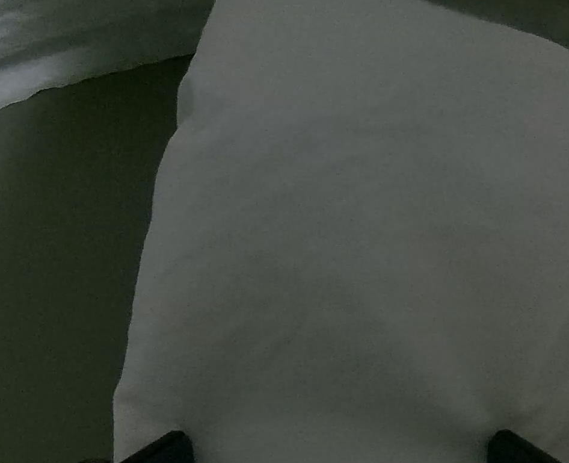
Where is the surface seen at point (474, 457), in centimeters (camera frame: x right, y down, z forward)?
(6.2, 7.2, 12.4)

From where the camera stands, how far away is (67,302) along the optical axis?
220 millimetres

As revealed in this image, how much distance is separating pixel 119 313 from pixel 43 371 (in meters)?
0.053

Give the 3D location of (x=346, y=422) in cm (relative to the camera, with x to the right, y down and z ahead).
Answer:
(1.9, 6.0, 13.2)

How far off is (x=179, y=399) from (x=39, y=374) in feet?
0.376

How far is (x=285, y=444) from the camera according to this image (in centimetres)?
13.2

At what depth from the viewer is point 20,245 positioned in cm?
24.6

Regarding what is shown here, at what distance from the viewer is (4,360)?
0.209m

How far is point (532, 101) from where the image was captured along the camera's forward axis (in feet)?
0.566

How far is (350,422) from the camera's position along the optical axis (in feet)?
0.433

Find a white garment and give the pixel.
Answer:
(401, 253)

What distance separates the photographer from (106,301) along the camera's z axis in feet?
0.710

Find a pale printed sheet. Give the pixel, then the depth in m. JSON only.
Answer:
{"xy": [10, 32], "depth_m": 0.259}

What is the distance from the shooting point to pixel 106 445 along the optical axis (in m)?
0.178

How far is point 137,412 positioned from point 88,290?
10.4 centimetres
